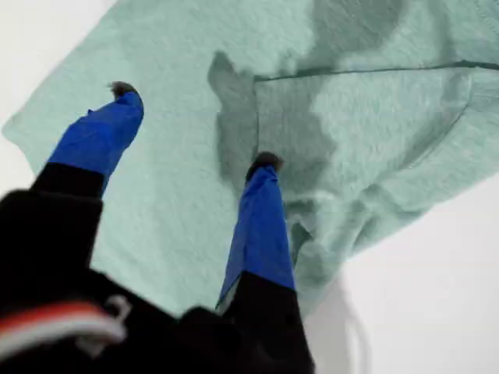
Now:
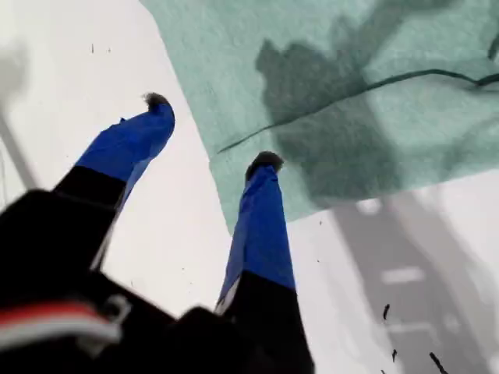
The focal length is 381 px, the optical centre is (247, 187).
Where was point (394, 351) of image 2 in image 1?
out of view
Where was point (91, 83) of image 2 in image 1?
out of view
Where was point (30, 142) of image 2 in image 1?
out of view
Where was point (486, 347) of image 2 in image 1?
out of view
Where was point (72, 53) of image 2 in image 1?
out of view
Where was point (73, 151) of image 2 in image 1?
out of view
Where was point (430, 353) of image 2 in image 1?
out of view
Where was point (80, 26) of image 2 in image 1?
out of view
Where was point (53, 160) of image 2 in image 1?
out of view
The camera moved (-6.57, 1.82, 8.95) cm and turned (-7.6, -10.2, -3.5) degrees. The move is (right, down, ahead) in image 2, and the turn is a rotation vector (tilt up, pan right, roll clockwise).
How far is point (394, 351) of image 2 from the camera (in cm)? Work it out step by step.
In image 1: out of view, so can't triangulate
Depth ≈ 25.2 cm
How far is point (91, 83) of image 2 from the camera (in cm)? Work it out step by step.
In image 1: out of view, so can't triangulate
Depth ≈ 33.0 cm
